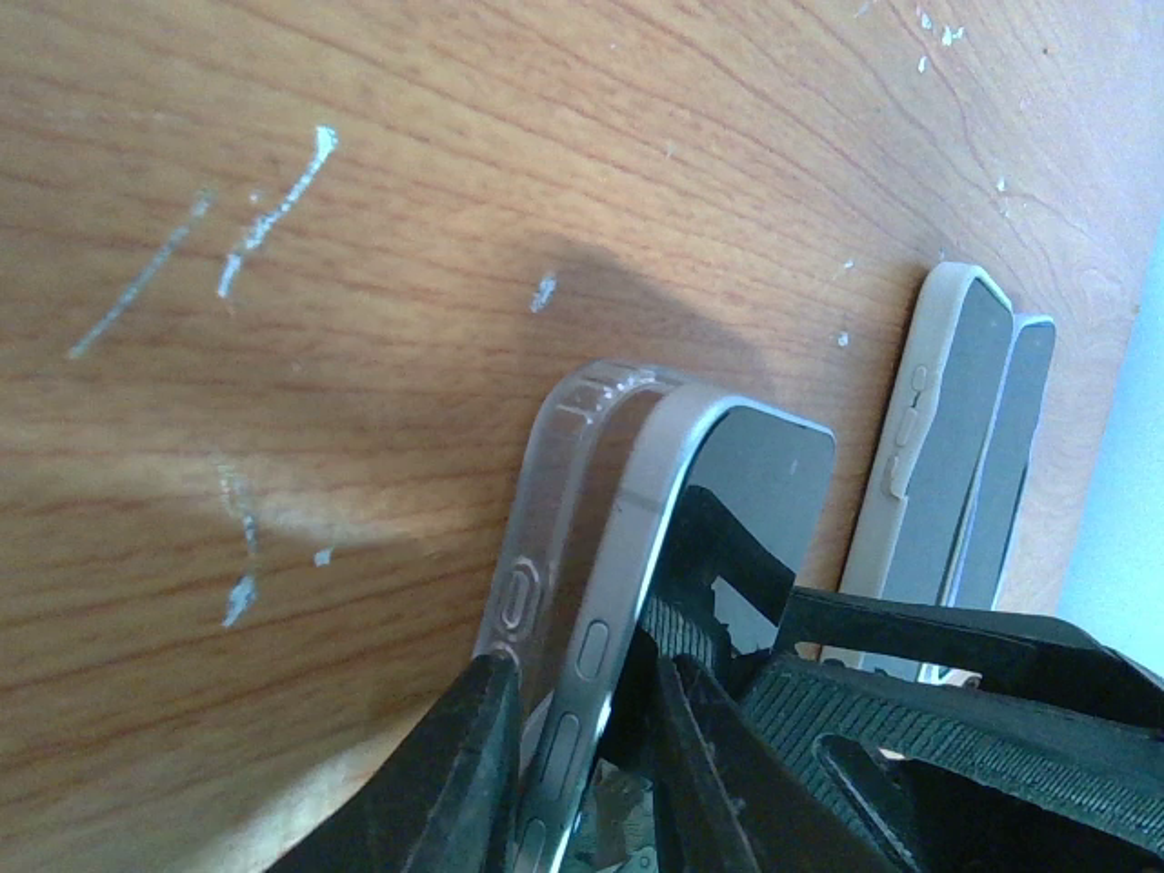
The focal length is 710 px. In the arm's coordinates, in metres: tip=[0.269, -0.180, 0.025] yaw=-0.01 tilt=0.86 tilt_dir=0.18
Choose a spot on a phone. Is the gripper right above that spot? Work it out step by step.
Phone: pixel (704, 435)
Where the gripper would land: (586, 699)
Error right in the picture ≈ 0.012 m
Error up in the picture ≈ 0.036 m
Picture right, in the arm's axes = (cos(yaw), sin(yaw)) = (cos(-0.01), sin(-0.01)) = (1.000, -0.010)
Picture up, in the arm's axes = (-sin(yaw), cos(yaw)) = (0.010, 1.000)
Move = error right * picture right + error up * picture up = 0.012 * (1.000, -0.010) + 0.036 * (0.010, 1.000) = (0.012, 0.036) m
New position = tip + move = (0.269, -0.180) + (0.012, 0.036) = (0.281, -0.144) m
Length of the move = sqrt(0.012^2 + 0.036^2) = 0.038 m
Lined up (within 0.02 m)? 0.038 >= 0.02, so no
